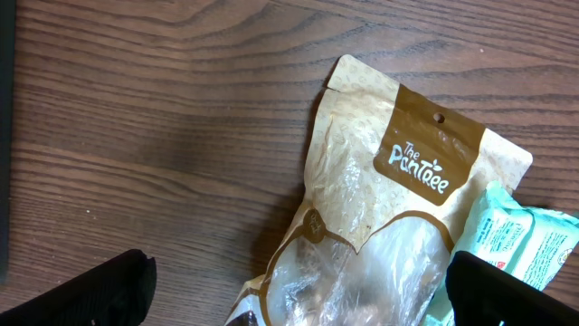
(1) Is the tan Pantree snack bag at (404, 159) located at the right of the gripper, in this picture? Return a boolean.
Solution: true
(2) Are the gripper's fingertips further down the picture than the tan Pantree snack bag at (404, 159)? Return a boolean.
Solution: True.
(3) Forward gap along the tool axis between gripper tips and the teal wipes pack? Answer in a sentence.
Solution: In the pointing direction, the distance still to close between the jaws and the teal wipes pack is 0.072 meters.
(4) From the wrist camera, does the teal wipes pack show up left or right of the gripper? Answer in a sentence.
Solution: To bring the tool in line with the teal wipes pack, nudge it right.
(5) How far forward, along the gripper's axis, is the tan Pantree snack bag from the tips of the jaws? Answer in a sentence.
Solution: The forward distance from the fingertips along the gripper's axis to the tan Pantree snack bag is 0.094 meters.
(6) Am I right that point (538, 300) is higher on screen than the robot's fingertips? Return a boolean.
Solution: False.
